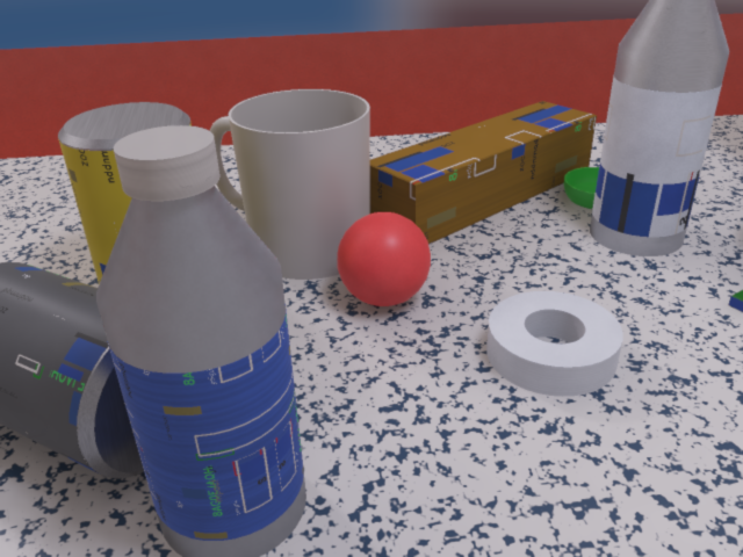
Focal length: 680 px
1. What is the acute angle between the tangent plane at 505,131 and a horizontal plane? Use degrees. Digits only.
0
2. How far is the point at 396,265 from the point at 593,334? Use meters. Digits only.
0.11
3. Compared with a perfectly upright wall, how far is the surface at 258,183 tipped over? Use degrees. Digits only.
2
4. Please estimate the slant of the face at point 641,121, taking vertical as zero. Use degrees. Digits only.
0
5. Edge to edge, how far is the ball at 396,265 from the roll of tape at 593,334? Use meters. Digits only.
0.05
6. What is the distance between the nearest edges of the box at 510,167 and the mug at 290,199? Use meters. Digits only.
0.01
